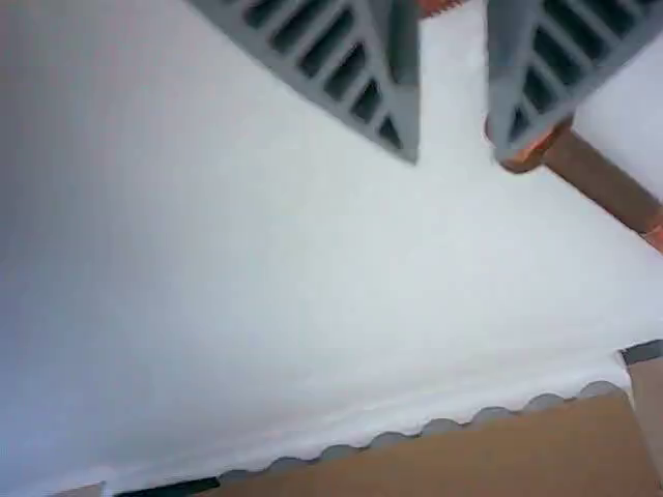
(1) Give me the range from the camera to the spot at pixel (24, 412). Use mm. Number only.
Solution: 202
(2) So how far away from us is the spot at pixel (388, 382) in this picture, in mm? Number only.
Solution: 210
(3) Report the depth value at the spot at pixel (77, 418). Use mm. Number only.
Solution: 204
